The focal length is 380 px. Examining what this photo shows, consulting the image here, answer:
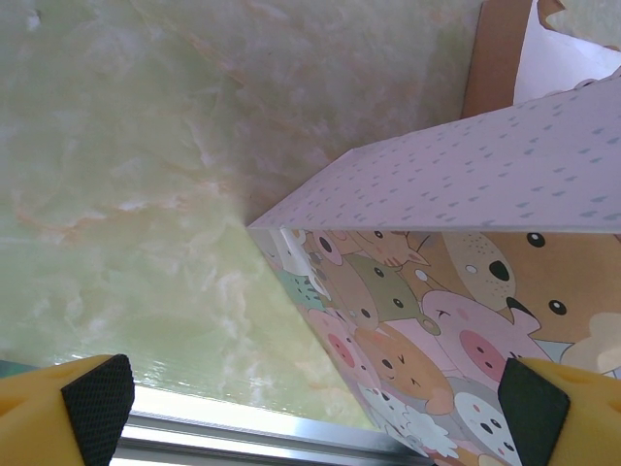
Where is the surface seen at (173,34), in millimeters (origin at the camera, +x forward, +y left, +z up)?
(242, 88, 127)

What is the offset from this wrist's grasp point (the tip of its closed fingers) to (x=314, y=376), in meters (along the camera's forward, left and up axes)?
(0.201, -0.002, -0.082)

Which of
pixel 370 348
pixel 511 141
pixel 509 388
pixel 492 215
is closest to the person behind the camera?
pixel 509 388

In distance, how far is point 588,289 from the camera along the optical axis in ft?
0.34

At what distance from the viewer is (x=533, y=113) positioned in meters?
0.16

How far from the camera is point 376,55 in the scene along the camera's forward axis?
0.32m

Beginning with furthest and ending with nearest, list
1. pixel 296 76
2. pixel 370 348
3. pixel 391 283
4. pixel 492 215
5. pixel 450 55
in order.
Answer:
1. pixel 450 55
2. pixel 296 76
3. pixel 370 348
4. pixel 391 283
5. pixel 492 215

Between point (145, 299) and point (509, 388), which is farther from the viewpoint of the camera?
point (145, 299)

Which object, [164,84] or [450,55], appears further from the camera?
[450,55]

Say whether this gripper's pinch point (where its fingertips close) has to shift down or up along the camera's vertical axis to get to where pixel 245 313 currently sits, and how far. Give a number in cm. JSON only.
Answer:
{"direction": "down", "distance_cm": 2.7}

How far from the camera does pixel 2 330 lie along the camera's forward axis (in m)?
0.20

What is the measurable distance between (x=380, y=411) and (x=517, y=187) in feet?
0.73

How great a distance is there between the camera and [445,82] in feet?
1.19

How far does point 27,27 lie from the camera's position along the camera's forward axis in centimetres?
20.6

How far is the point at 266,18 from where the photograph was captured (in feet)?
0.90

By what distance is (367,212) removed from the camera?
0.567 ft

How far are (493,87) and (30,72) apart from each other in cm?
35.2

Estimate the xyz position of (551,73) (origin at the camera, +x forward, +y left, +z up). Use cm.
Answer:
(39.7, -25.4, 16.8)

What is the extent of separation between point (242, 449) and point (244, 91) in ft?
0.83

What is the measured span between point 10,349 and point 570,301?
25.8 centimetres

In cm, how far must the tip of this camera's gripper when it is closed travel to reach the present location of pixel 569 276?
7.3

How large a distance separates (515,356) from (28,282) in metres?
0.24

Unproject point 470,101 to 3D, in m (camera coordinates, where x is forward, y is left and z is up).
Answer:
(0.367, -0.154, 0.127)

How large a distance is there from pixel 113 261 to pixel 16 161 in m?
0.07

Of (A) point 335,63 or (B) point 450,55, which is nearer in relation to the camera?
(A) point 335,63

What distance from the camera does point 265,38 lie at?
0.895 ft

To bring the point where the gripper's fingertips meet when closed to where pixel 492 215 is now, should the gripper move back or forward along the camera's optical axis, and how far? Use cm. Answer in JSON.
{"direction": "forward", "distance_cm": 2.2}
